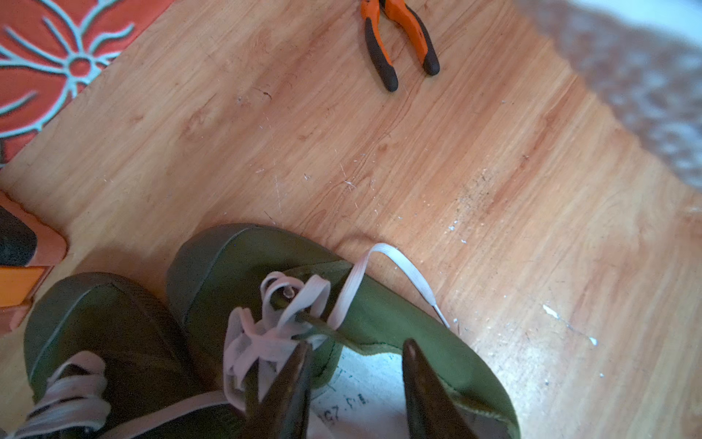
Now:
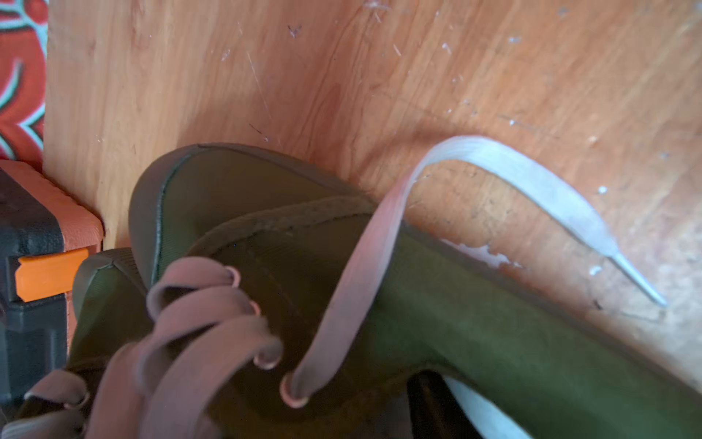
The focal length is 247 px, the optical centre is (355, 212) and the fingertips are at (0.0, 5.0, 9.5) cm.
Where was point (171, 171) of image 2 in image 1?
[235, 234]
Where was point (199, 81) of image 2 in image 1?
[233, 176]
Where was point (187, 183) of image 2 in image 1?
[248, 242]
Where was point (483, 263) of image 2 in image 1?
[396, 293]
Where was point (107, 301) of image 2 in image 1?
[102, 312]
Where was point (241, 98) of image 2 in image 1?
[263, 196]
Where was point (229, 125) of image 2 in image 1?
[248, 208]
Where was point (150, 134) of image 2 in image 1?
[171, 192]
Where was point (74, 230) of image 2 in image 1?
[46, 248]
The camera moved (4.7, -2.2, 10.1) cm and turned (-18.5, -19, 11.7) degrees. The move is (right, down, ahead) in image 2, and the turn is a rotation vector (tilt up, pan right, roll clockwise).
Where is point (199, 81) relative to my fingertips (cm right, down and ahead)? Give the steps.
Match in image 1: (233, 176)
Lens distortion: small
Without the rotation = (233, 176) rotated by (18.5, 19, -11.7) degrees = (305, 114)
Parallax in x = 305 - 199 = 106 px
Pixels from centre = 305 - 355 = -50 px
Depth = (focal length · move right - pixels from centre · move ahead) / parallax = (247 · 4.7 - (-50) · 10.1) / 106 = (1160.9 - (-505)) / 106 = 1665.9 / 106 = 15.7 cm
Right of the camera ≈ -10.0 cm
Down from the camera ≈ -7.8 cm
Offset = (right, down, depth) - fingertips = (-10.0, -7.8, 15.7) - (0.0, 5.0, 9.5) = (-10.0, -12.8, 6.2) cm
Would the fingertips close on that exact spot? no
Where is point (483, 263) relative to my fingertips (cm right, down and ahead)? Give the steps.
Match in image 1: (396, 293)
Lens distortion: small, but non-square pixels can throw off triangulation
Estimated depth ≈ 9.4 cm
Right of the camera = (x - centre x) · depth / focal length = (483 - 355) · 9.4 / 247 = 4.9 cm
Down from the camera = (y - centre y) · depth / focal length = (263 - 212) · 9.4 / 247 = 1.9 cm
Offset = (right, down, depth) - fingertips = (4.9, 1.9, 9.4) - (0.0, 5.0, 9.5) = (4.9, -3.1, -0.1) cm
Would the fingertips close on that exact spot? no
